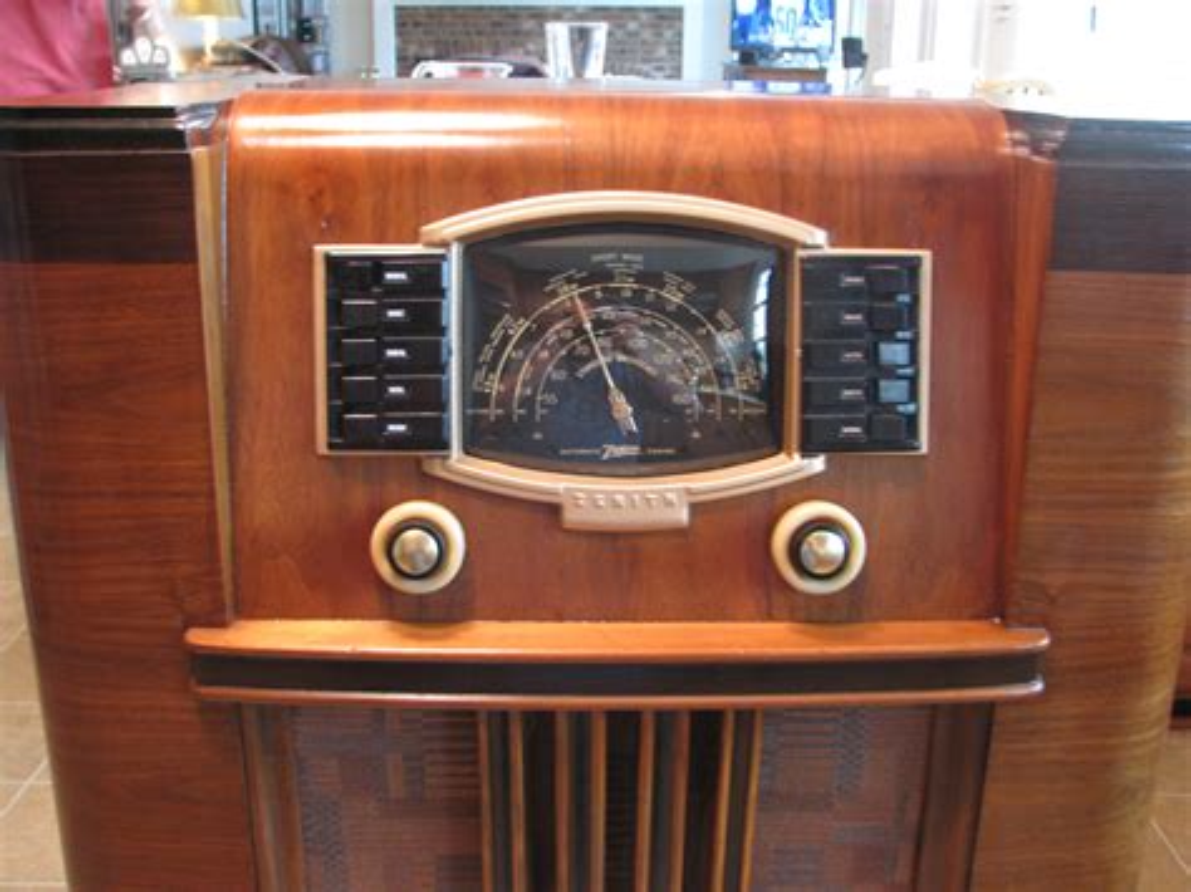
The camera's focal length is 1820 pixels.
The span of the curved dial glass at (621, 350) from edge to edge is 17.8 cm.
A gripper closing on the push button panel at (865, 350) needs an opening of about 6.8 cm.
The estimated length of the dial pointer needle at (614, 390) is 8.2 cm.
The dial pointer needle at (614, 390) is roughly 0.4 cm across.
